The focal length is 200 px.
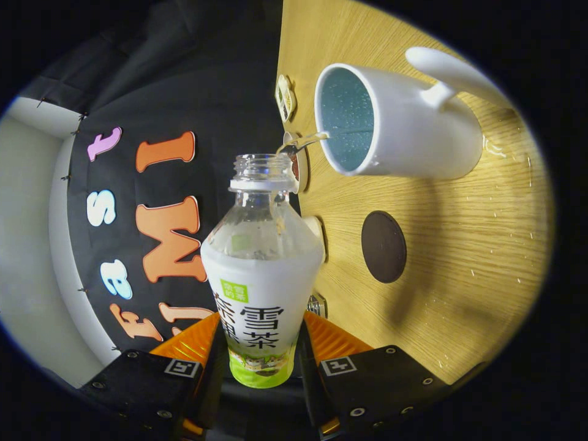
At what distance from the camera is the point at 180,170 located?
0.61 m

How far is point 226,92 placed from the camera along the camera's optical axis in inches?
24.90

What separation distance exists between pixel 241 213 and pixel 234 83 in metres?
0.89

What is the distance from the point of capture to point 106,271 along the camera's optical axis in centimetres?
57.9

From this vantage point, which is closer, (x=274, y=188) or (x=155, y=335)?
(x=274, y=188)

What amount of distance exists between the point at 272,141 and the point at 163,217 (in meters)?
0.49

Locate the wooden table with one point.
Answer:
[452,269]

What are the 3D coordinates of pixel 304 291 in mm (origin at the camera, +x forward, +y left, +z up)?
(88, -6, -38)

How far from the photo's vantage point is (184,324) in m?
0.62

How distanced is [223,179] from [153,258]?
1.404 feet

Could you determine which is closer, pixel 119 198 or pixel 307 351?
pixel 307 351

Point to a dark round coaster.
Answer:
(383, 246)

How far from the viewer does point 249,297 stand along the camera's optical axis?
0.250 ft

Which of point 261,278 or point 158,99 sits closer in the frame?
point 261,278

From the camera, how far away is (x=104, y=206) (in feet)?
1.88

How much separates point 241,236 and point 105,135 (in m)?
1.13

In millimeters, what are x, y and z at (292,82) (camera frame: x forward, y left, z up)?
(482, -20, 493)

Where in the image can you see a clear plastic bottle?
(260,275)

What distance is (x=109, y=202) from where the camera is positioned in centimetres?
57.5

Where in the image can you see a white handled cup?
[403, 122]

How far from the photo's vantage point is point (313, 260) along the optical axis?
0.277 feet
